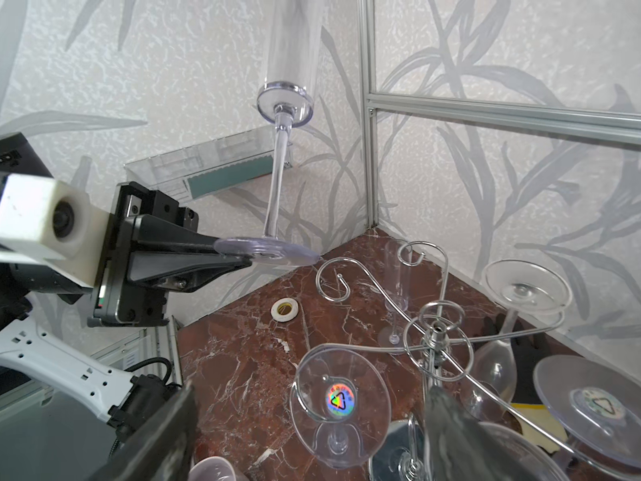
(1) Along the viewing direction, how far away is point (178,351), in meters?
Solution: I'd estimate 0.668 m.
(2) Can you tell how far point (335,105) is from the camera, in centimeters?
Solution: 77.0 cm or so.
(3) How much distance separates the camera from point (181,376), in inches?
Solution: Its depth is about 24.0 in.
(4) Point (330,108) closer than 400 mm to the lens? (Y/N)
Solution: N.
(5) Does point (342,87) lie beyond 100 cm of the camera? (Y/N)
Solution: N.
